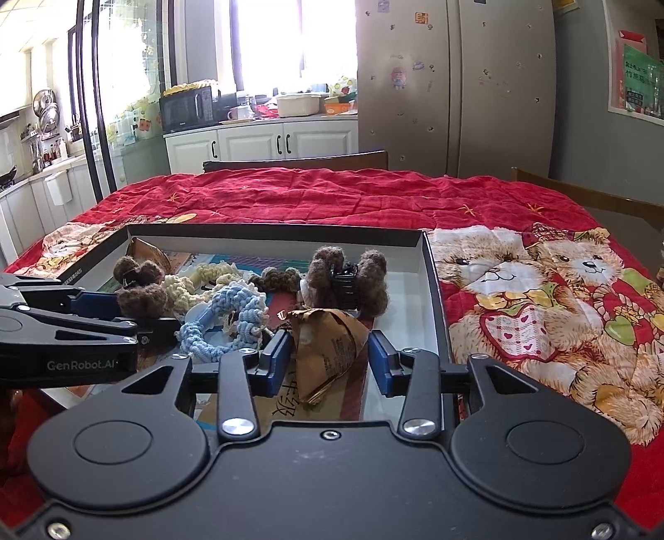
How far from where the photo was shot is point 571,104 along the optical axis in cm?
90.6

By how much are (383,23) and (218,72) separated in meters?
1.401

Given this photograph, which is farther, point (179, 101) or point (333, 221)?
point (179, 101)

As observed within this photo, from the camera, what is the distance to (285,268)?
0.855ft

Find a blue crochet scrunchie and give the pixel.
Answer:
(232, 320)

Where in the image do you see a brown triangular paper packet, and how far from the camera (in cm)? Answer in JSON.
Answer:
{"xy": [328, 349], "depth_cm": 14.2}

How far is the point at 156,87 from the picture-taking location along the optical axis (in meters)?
1.742

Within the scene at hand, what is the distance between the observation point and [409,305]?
210 mm

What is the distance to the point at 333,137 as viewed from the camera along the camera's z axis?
1611mm

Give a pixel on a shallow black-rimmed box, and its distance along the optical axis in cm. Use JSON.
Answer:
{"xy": [435, 290], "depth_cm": 17.9}

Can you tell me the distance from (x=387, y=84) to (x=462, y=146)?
0.409 metres

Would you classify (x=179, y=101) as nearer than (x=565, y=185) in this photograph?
No

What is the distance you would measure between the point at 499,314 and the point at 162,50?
101.68 inches

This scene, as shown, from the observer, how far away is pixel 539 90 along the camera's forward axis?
95.3 cm

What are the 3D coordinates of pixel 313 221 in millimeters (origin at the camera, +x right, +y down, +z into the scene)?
(-19, -47, 358)

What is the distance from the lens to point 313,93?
167.9cm

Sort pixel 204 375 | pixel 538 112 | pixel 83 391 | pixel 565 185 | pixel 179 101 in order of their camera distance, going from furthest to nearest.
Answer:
pixel 179 101
pixel 538 112
pixel 565 185
pixel 83 391
pixel 204 375

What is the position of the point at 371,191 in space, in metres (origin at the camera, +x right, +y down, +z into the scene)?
(0.061, -0.106, 0.454)

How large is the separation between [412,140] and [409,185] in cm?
87.7

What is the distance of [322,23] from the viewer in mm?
1642
